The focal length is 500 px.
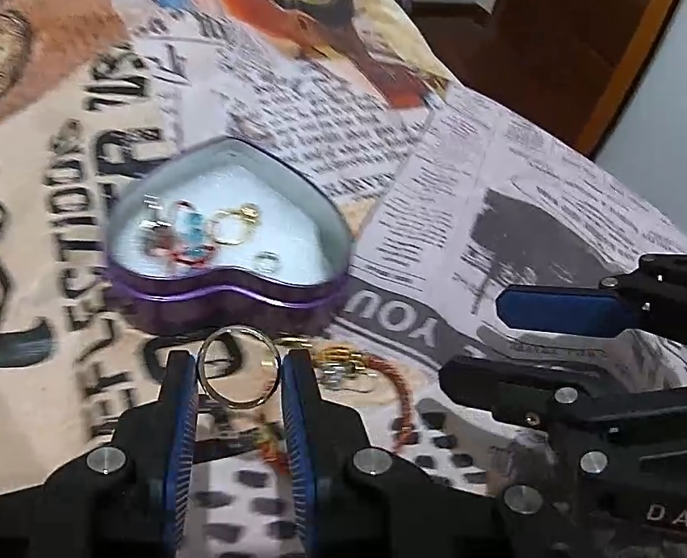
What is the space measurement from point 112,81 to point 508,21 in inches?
82.72

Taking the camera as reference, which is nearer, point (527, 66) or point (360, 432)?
point (360, 432)

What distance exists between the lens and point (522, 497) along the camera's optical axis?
2.98 inches

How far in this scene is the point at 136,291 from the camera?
172mm

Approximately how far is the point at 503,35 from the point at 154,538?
7.598ft

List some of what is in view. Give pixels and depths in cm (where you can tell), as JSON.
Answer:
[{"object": "purple heart-shaped tin", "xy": [233, 239], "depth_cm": 20.5}, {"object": "thin gold ring", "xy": [235, 368]}]

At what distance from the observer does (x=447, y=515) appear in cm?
7.2

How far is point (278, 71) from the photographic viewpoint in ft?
1.04

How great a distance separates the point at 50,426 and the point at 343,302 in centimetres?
13.3

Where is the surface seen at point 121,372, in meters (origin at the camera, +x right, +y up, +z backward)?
(-0.081, -0.036, -0.170)

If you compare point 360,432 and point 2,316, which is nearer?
point 360,432

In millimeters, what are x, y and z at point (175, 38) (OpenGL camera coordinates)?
(-129, 194, -348)

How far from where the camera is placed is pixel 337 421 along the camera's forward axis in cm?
9.8

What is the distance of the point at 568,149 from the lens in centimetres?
34.3

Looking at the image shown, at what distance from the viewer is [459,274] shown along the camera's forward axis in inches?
9.56

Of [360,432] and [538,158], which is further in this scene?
[538,158]

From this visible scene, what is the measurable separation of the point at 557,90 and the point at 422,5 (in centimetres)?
66.3

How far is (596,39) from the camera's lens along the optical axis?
62.05 inches
